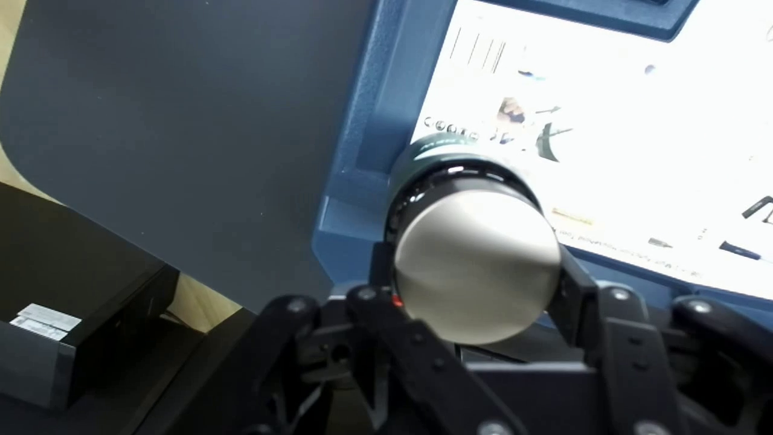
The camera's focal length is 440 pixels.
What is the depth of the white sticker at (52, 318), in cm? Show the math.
Real size ≈ 10.2 cm
Endpoints: (24, 308), (75, 326)
Size in the image = √((75 - 24)² + (326 - 308)²) = 54 px
Distance from the camera = focal length × real size / size in the image = 440 × 10.2 / 54 = 83.1 cm
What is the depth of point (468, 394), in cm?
7.7
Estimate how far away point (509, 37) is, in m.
0.225
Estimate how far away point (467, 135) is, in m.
0.244
